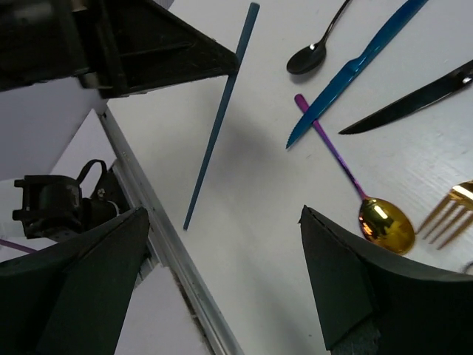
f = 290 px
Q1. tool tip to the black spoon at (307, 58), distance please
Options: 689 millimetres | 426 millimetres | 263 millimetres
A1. 263 millimetres

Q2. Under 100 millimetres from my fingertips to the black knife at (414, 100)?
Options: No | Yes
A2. No

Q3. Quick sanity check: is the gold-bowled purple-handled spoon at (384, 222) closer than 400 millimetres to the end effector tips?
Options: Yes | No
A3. Yes

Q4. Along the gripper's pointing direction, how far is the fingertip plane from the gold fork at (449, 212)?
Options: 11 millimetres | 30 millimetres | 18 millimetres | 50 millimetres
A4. 50 millimetres

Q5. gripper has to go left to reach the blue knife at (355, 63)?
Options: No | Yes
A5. No

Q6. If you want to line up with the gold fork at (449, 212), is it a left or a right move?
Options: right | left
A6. right

